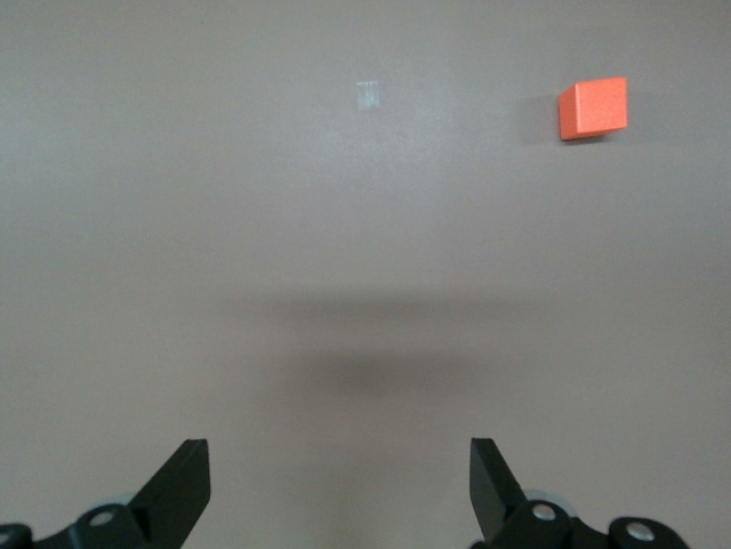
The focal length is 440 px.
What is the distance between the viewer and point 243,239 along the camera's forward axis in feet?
1.747

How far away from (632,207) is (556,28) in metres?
0.215

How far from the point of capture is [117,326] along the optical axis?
560 millimetres

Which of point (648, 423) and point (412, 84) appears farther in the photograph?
point (648, 423)

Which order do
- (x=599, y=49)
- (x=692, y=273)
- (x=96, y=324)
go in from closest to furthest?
(x=599, y=49), (x=692, y=273), (x=96, y=324)

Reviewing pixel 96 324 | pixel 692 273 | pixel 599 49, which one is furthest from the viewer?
pixel 96 324

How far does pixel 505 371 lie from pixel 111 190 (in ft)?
1.727

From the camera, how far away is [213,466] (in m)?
0.585

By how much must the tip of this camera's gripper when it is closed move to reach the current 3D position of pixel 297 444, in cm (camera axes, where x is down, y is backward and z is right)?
(15.1, -40.9, -8.3)

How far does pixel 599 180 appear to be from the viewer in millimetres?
498

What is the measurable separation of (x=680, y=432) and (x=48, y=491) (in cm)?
83.4

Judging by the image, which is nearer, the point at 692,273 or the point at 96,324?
the point at 692,273

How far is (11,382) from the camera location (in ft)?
1.910

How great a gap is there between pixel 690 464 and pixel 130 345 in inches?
28.35

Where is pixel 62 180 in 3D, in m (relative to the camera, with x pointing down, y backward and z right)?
(-0.121, -0.533, -0.373)

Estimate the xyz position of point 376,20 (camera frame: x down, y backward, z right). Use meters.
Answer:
(-0.285, -0.484, 0.008)

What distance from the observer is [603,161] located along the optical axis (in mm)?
495

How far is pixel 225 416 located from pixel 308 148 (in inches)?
13.97

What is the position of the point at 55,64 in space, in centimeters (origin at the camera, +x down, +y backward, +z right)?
(-25.0, -51.0, -36.5)

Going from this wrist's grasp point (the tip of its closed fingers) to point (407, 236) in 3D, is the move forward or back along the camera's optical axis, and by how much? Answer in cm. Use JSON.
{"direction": "forward", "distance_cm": 35.6}

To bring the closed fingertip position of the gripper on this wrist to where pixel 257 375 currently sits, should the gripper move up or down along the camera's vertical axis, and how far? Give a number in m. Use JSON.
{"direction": "down", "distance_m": 0.059}

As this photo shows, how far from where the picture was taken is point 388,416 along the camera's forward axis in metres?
0.559

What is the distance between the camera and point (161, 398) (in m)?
0.573

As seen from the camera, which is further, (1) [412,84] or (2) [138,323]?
(2) [138,323]

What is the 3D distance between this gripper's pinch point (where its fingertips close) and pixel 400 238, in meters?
0.377

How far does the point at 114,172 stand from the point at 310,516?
504 millimetres

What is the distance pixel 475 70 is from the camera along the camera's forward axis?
0.487m
